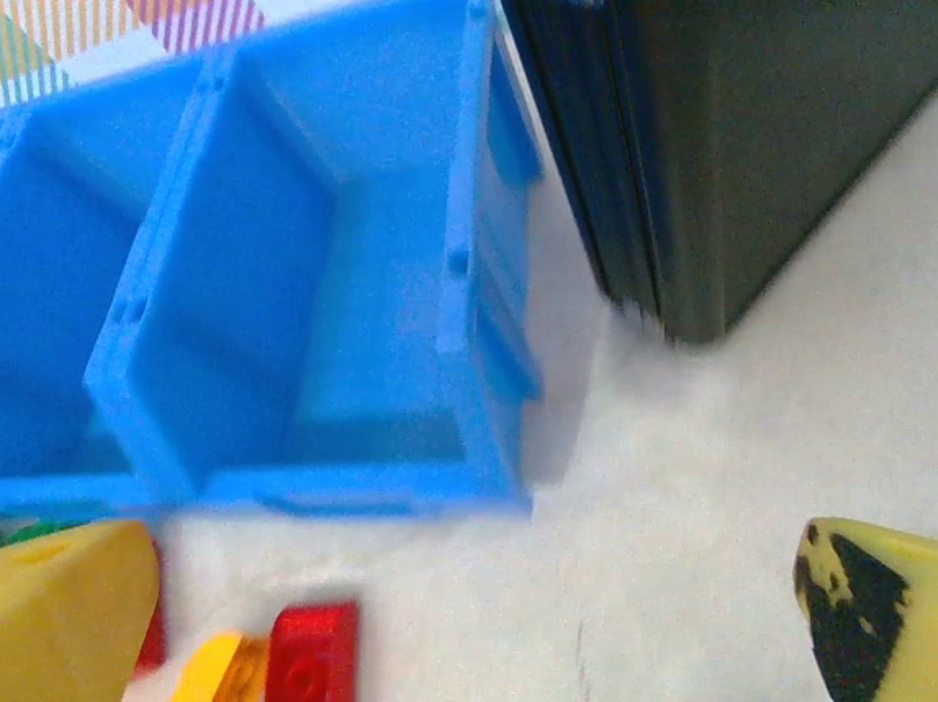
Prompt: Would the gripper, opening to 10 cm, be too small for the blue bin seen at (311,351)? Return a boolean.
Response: true

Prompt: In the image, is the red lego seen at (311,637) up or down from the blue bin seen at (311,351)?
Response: down

